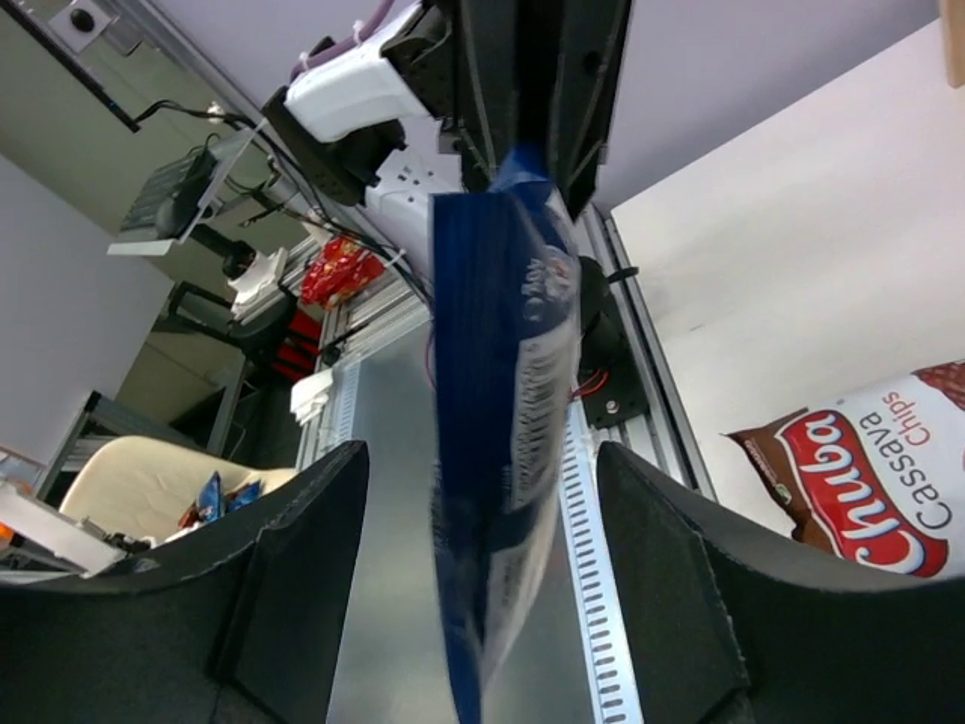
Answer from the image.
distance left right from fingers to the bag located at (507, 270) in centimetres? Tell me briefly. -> Roughly 0.5 cm right.
